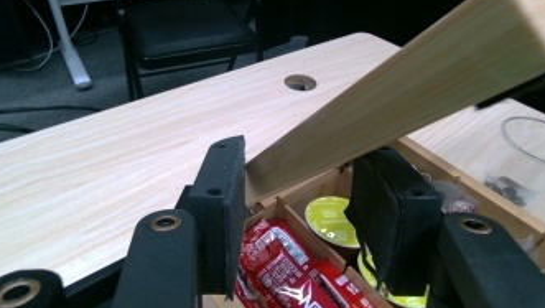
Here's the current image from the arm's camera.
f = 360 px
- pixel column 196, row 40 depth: 43.6 inches.
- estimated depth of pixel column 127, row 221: 13.0 inches.
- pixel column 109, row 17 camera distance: 81.4 inches.
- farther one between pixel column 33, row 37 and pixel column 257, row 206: Pixel column 33, row 37.
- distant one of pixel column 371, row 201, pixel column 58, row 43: Pixel column 58, row 43.
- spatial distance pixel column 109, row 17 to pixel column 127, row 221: 82.9 inches.
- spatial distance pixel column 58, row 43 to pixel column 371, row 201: 86.5 inches.
